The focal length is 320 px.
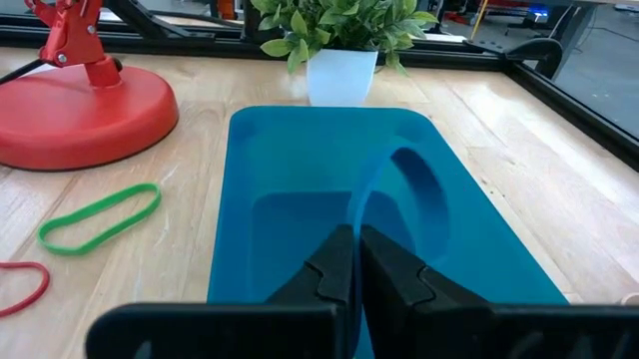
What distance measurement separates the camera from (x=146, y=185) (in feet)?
0.766

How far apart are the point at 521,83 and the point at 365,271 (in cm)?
49.1

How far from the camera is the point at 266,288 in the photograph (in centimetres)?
18.2

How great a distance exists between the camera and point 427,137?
21.3cm

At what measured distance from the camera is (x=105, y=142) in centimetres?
24.3

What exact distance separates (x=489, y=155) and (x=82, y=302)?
0.334 metres

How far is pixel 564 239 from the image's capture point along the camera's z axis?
0.764 feet

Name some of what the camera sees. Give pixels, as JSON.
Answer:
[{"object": "blue rubber band", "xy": [371, 187]}]

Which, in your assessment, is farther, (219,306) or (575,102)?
(575,102)

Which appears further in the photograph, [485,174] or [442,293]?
[485,174]

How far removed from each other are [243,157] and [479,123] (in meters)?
0.276

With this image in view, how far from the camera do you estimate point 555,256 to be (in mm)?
220

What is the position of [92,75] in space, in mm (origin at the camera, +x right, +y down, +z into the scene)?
(-201, -94, 280)

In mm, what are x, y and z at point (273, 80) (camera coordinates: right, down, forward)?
(-60, -127, 401)

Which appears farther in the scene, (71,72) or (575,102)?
(575,102)

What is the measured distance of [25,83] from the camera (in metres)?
0.281

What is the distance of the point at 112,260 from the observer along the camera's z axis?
0.615ft

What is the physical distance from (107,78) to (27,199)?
0.415 ft
